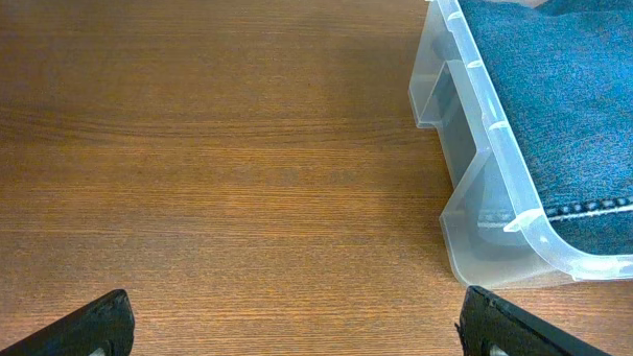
the blue cloth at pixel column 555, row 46 relative offset (hand frame) - Right by 18 cm, up by 6 cm, forward by 19 cm
the container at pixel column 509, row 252 left or right of hand - Right
forward reach from the jaw tips to the container - 10 cm
